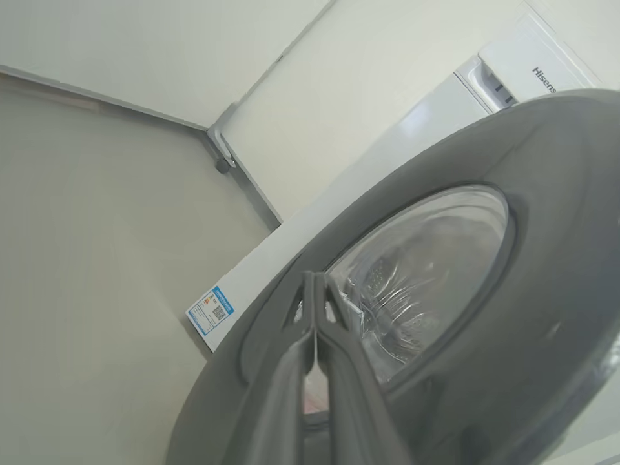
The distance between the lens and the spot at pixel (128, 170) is 31.7 inches.
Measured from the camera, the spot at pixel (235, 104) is 48.5 inches away.
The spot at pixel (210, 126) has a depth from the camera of 49.8 inches.
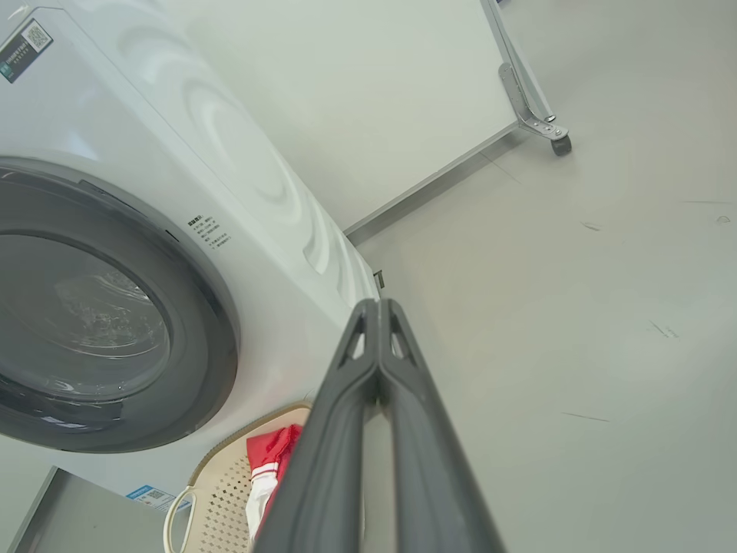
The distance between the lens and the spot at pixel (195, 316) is 19.4 inches.
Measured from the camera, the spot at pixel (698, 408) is 17.2 inches away.
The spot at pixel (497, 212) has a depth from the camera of 39.9 inches.
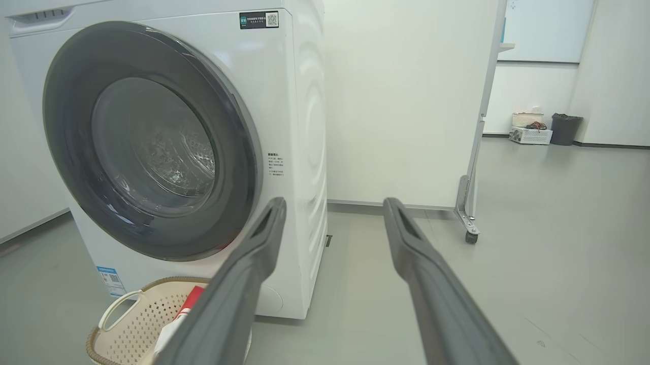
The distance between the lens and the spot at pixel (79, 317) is 29.3 inches.
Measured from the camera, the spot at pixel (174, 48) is 14.9 inches away.
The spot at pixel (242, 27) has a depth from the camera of 16.0 inches.
